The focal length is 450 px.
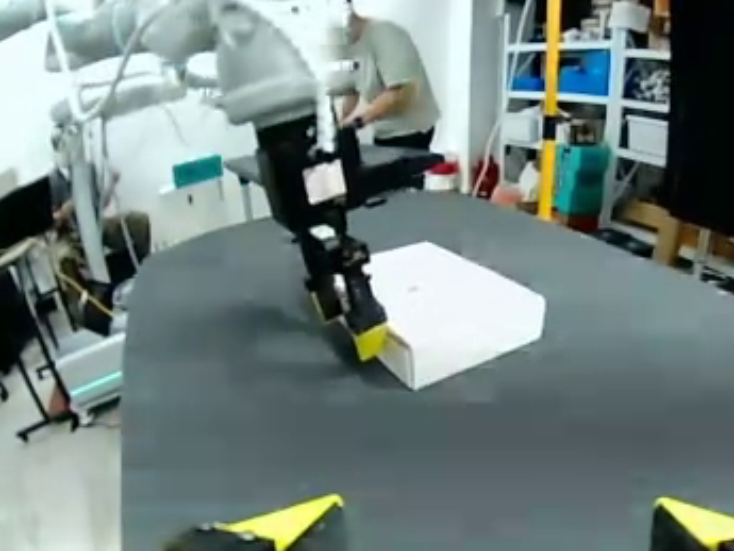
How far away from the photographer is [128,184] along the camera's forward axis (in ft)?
8.93

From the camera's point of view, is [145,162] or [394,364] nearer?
[394,364]

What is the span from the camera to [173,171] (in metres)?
2.69

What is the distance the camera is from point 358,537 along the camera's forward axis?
0.22m

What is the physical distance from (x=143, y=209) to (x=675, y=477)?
10.493 feet

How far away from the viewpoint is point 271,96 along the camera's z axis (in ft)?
0.90

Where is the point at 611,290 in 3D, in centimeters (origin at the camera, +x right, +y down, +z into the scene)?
(29.5, 1.3, 48.4)

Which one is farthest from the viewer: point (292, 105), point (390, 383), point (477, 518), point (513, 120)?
point (513, 120)

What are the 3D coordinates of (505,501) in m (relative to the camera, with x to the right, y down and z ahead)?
(0.077, 0.134, 0.232)

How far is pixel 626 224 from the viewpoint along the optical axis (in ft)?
8.85

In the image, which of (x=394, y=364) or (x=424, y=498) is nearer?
(x=424, y=498)

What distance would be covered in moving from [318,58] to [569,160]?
8.792 feet

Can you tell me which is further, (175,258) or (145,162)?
(145,162)

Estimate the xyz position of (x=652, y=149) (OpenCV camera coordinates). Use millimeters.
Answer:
(1725, -865, 2325)

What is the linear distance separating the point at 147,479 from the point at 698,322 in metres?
0.56

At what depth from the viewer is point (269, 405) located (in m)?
0.35

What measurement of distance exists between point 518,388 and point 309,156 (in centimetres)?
23.8

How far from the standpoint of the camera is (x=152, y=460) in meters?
0.30

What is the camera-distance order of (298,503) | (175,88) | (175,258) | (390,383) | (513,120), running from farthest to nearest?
1. (513,120)
2. (175,88)
3. (175,258)
4. (390,383)
5. (298,503)

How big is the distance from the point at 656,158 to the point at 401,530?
281.9 centimetres

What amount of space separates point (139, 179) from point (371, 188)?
2953 millimetres

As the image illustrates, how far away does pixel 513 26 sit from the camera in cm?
325.7

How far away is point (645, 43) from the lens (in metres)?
2.22
